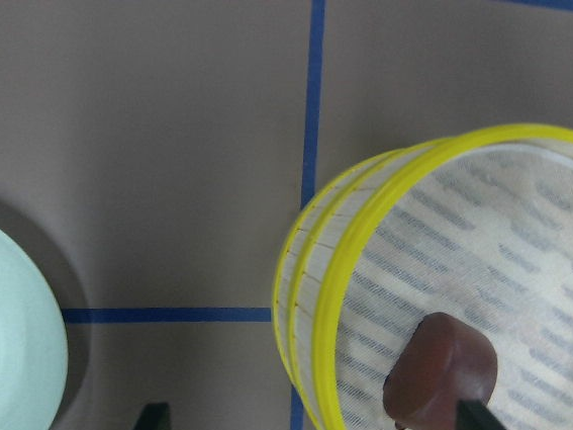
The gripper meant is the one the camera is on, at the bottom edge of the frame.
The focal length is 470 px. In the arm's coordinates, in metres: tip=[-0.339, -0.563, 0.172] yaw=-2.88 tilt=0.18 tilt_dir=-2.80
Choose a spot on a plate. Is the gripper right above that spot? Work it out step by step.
Plate: at (6, 338)
Where the gripper would land: (248, 303)
Gap right in the image ≈ -0.158 m
Gap up in the image ≈ -0.016 m
Image right, in the arm's axes = (cos(yaw), sin(yaw)) = (cos(-2.88), sin(-2.88)) = (-0.966, -0.259)
Image up, in the arm's axes = (-sin(yaw), cos(yaw)) = (0.259, -0.966)
Move = gap right · image right + gap up · image up = -0.158 · (-0.966, -0.259) + (-0.016) · (0.259, -0.966) = (0.148, 0.056) m
Target = tip + move = (-0.339, -0.563) + (0.148, 0.056) = (-0.191, -0.507) m
Length of the move = √(0.148² + 0.056²) = 0.158 m
Lined up (within 0.02 m)? 0.158 ≥ 0.02, so no
